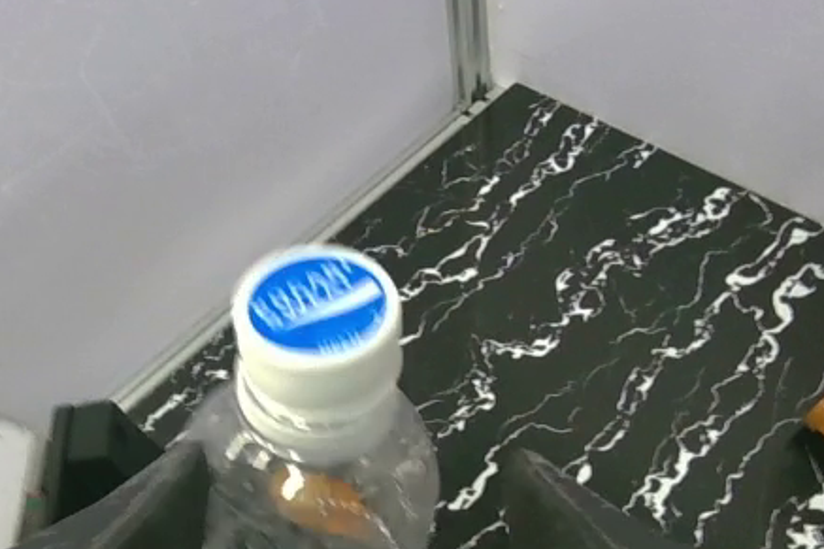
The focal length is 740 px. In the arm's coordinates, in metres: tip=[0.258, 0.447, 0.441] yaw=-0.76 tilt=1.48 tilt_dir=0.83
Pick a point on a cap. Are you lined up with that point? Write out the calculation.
Cap: pixel (313, 306)
Spot straight below the gripper: (356, 466)
Gap right in the image ~ 0.000 m
Gap up in the image ~ 0.011 m
Image right, in the arm's axes = (cos(yaw), sin(yaw)) = (cos(-0.76), sin(-0.76)) = (0.725, -0.689)
Image up, in the arm's axes = (-sin(yaw), cos(yaw)) = (0.689, 0.725)
Move = gap right * image right + gap up * image up = 0.000 * (0.725, -0.689) + 0.011 * (0.689, 0.725) = (0.008, 0.008) m
Target = tip + move = (0.258, 0.447) + (0.008, 0.008) = (0.266, 0.455) m
Distance to move = sqrt(0.008**2 + 0.008**2) = 0.011 m
Lined up (within 0.02 m)? 0.011 < 0.02, so yes
